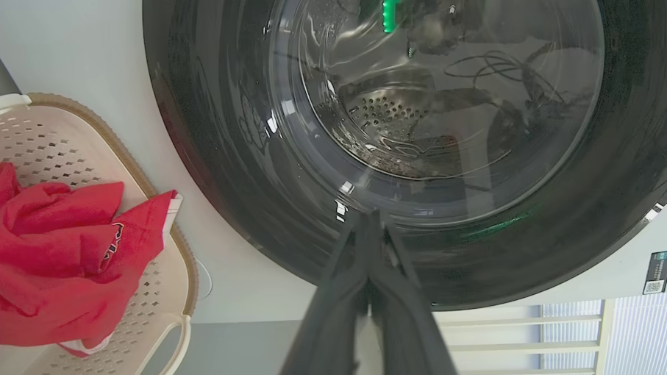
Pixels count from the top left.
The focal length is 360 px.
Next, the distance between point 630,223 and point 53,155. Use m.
Roughly 0.521m.
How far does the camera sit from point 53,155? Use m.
Approximately 0.356m.
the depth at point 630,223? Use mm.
Close to 279mm.
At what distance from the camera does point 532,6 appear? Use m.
It's about 0.258m away.
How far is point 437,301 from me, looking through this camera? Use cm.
It's 36.2cm away.
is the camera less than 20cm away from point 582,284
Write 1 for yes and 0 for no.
0
